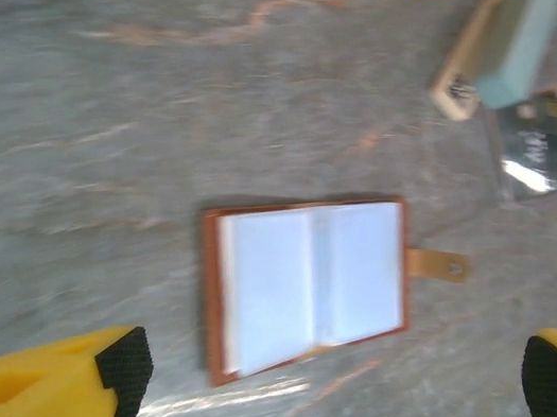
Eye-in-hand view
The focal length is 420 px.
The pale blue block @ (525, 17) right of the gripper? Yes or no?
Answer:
yes
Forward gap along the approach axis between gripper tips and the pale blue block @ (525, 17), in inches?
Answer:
10.6 inches
